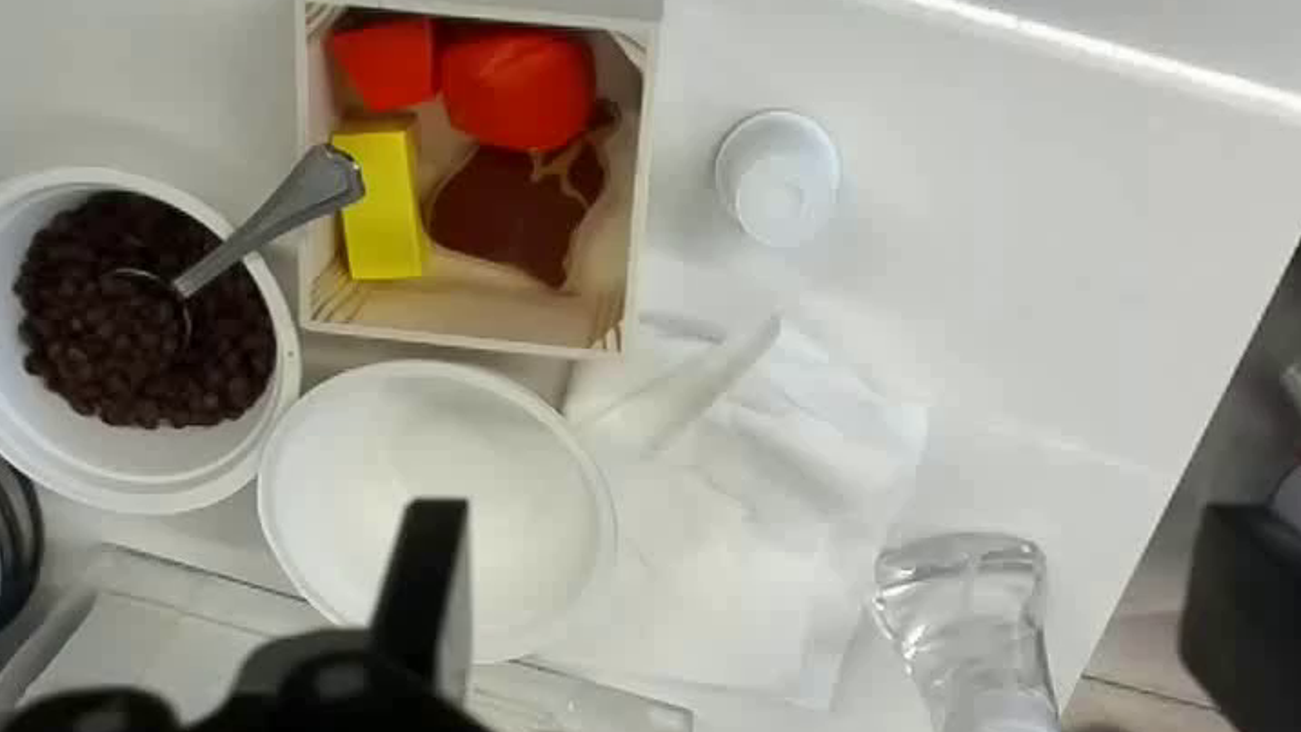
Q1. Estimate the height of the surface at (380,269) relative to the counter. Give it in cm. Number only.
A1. 3.2

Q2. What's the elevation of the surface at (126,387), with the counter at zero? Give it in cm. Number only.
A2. 2.1

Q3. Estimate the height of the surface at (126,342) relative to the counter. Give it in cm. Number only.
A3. 2.1

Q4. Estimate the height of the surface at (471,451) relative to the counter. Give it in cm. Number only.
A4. 3.2

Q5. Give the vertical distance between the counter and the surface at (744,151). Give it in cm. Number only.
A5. 1.7

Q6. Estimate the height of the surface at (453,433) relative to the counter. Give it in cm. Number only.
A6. 3.3

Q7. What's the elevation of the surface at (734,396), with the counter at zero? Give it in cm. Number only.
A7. 3.0

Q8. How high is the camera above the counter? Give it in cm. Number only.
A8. 53.2

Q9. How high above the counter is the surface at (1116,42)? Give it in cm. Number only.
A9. 0.0

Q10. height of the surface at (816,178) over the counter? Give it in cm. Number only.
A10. 2.0

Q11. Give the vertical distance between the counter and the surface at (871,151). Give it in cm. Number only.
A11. 0.0

